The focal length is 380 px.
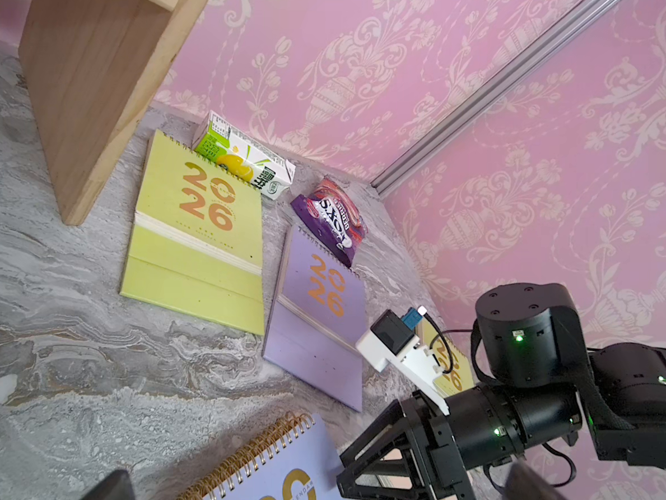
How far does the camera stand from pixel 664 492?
0.64 metres

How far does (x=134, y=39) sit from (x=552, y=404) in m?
0.39

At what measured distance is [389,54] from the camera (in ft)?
2.12

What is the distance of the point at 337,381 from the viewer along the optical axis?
455mm

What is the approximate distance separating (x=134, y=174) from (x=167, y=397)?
0.747ft

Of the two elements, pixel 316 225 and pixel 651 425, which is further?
pixel 316 225

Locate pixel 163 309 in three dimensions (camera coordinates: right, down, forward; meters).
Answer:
(-0.157, 0.052, 0.341)

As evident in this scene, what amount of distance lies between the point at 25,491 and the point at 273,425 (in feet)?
0.62

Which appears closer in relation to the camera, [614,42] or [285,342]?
[285,342]

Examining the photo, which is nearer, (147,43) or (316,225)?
(147,43)

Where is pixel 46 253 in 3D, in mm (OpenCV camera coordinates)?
(-229, 3, 293)

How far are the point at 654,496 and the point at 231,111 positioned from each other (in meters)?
0.93

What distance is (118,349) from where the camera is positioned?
0.29m

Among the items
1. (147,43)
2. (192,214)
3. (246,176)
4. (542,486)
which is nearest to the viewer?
(542,486)

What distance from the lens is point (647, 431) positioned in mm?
260

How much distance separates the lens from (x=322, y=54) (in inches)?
22.92

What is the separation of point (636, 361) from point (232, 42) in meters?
0.54

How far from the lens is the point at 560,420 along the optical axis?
0.965ft

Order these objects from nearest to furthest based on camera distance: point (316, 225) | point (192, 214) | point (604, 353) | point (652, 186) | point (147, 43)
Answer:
1. point (147, 43)
2. point (604, 353)
3. point (192, 214)
4. point (316, 225)
5. point (652, 186)

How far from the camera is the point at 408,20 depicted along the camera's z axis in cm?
60.4

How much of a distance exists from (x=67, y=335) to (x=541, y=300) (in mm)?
358

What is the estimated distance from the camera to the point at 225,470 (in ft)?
0.92

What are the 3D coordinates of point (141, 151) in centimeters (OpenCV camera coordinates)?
(-21.9, -10.4, 42.8)
